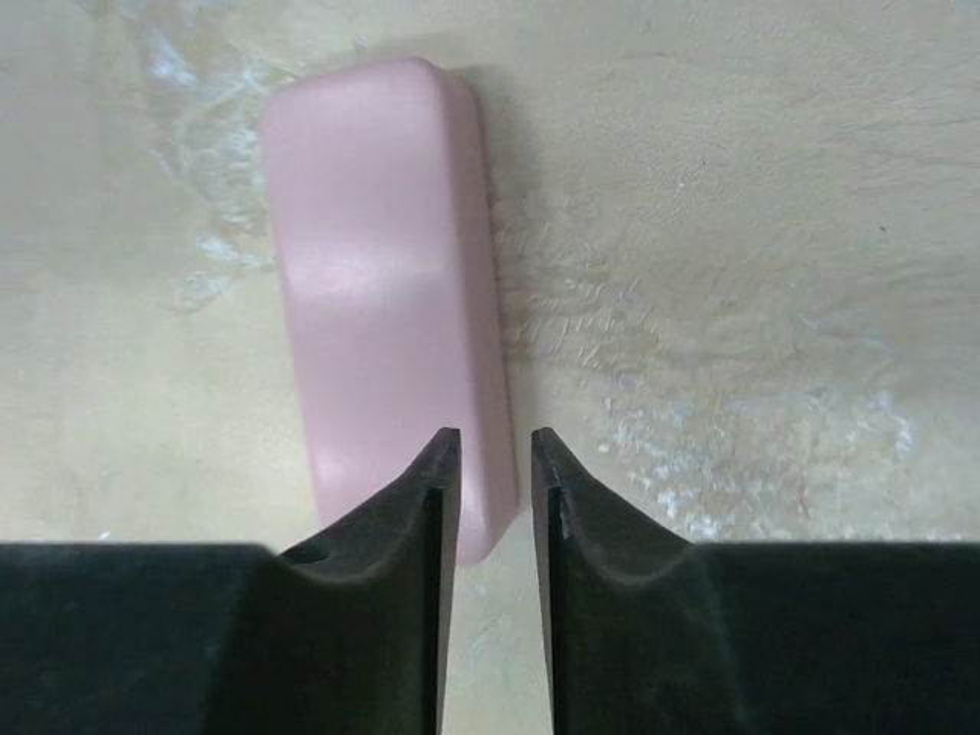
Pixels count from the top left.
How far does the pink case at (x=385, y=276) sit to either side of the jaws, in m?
0.035 to the left

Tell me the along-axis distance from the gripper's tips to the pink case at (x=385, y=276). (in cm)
6.1

